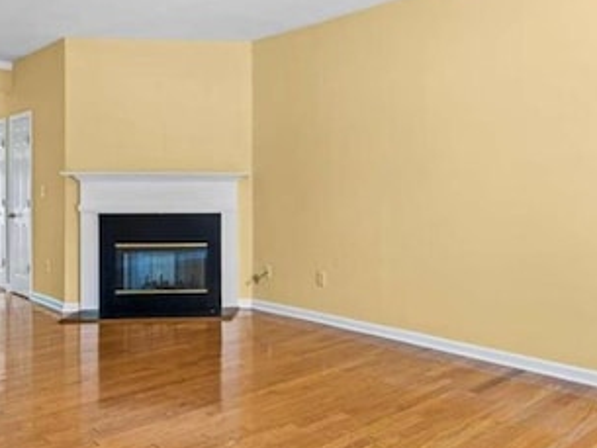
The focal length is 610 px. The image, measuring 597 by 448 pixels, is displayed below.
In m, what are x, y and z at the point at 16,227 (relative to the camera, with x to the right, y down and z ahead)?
(-3.09, 0.03, 7.20)

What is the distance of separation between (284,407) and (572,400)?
1.60 metres

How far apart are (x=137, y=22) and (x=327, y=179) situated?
214cm

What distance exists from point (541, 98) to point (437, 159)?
2.91ft

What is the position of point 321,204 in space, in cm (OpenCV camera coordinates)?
(23, -17, 529)

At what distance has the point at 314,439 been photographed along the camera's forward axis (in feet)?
9.64

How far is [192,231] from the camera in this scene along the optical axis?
5.89 metres

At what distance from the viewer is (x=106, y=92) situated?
600cm

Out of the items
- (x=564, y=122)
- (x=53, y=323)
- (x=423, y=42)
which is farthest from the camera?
(x=53, y=323)

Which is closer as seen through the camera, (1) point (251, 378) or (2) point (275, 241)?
(1) point (251, 378)

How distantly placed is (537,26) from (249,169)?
3184 mm

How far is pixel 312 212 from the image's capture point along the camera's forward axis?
5.39m

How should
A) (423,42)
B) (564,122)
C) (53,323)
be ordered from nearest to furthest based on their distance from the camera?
(564,122), (423,42), (53,323)

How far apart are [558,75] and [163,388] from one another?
3.05 meters

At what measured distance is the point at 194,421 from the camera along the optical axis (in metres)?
3.21

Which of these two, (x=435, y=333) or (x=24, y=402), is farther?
(x=435, y=333)

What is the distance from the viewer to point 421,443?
2840 mm

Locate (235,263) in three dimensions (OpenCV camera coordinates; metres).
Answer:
(-0.58, 0.37, 6.02)

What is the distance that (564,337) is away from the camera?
142 inches

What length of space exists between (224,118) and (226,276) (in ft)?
5.06

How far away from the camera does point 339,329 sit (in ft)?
16.6

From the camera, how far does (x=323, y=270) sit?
5290mm

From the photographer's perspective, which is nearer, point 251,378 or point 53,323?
point 251,378
